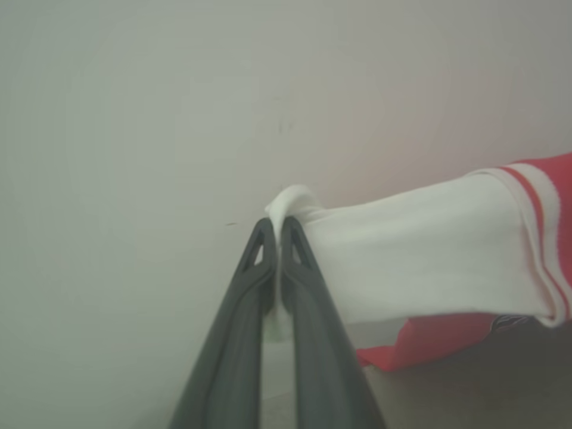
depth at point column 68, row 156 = 30.2 centimeters
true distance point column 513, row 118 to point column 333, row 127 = 21.8 centimeters
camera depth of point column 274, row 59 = 31.4 centimeters
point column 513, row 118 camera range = 33.5 centimeters
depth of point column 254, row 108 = 33.4 centimeters
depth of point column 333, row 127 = 34.1 centimeters
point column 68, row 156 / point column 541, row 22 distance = 53.6 centimeters
